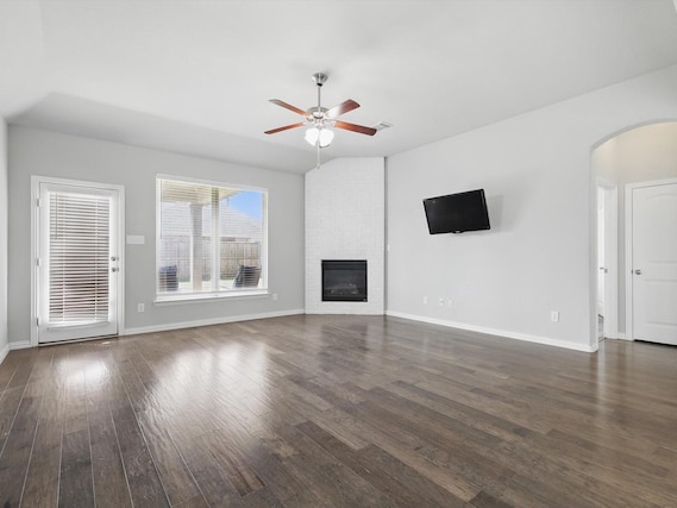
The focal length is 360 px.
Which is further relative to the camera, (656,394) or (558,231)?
(558,231)

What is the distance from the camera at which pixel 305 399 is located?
2863 mm

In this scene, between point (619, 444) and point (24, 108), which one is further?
point (24, 108)

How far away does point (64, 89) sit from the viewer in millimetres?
3958

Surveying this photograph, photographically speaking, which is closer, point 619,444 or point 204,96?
point 619,444

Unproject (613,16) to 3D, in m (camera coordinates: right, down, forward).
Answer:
(2.12, -1.83, 2.69)

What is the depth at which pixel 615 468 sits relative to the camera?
1865 mm

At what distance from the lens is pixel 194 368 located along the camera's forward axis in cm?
372

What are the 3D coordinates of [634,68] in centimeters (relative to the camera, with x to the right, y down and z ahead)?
(295, -185, 347)

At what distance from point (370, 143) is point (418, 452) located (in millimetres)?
4876

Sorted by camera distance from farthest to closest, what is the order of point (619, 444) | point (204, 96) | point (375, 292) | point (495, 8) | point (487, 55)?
point (375, 292) > point (204, 96) > point (487, 55) > point (495, 8) > point (619, 444)

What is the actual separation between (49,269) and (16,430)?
2945mm

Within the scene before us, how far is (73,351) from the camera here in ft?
14.6

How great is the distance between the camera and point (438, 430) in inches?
91.5

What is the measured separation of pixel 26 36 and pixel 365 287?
17.7 ft

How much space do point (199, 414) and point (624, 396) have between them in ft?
10.8

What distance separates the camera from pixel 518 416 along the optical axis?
2.49 metres

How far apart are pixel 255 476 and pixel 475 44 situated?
3.59m

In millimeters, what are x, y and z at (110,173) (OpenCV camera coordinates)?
(-3182, -1129, 5180)

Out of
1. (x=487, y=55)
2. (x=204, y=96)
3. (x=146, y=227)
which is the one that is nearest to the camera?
(x=487, y=55)

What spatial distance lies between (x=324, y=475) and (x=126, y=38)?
3.58m

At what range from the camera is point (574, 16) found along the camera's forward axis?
2.70 m

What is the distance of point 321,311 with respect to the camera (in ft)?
22.8
